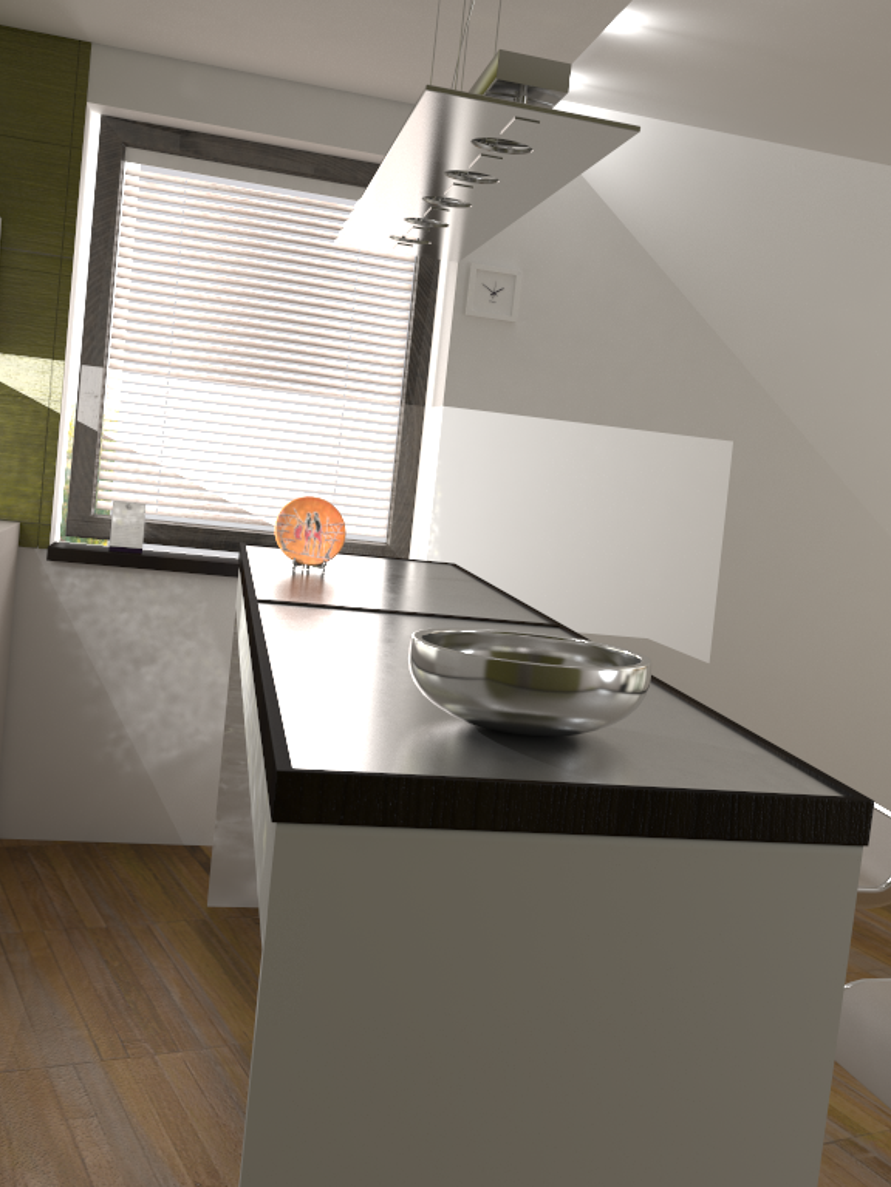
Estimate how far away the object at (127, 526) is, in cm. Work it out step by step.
Endpoints: (127, 500), (127, 550)
Actual span: about 16.9 cm
Span in the image = 550 - 500 = 50 px
Focal length: about 1370 px
Distance = focal length * actual span / span in the image = 1370 * 16.9 / 50 = 463.1 cm
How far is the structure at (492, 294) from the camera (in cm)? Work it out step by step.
Endpoints: (468, 289), (518, 297)
Actual span: about 17.8 cm
Span in the image = sqrt((518 - 468)^2 + (297 - 289)^2) = 51 px
Distance = focal length * actual span / span in the image = 1370 * 17.8 / 51 = 478.2 cm
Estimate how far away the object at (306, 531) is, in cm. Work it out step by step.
Endpoints: (275, 531), (345, 531)
Actual span: about 18.4 cm
Span in the image = 345 - 275 = 70 px
Distance = focal length * actual span / span in the image = 1370 * 18.4 / 70 = 360.1 cm
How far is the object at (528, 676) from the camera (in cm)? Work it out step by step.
Endpoints: (409, 668), (646, 691)
Actual span: about 30.8 cm
Span in the image = sqrt((646 - 409)^2 + (691 - 668)^2) = 238 px
Distance = focal length * actual span / span in the image = 1370 * 30.8 / 238 = 177.3 cm
